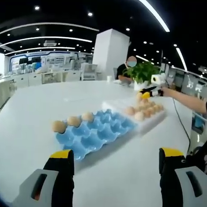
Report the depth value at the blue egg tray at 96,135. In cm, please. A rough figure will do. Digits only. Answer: 23
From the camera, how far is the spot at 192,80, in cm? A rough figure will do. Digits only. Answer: 363
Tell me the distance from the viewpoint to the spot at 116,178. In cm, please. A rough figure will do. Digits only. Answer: 15
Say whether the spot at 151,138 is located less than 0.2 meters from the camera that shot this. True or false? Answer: false
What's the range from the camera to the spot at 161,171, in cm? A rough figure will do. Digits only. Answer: 6
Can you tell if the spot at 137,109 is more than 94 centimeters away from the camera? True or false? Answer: false
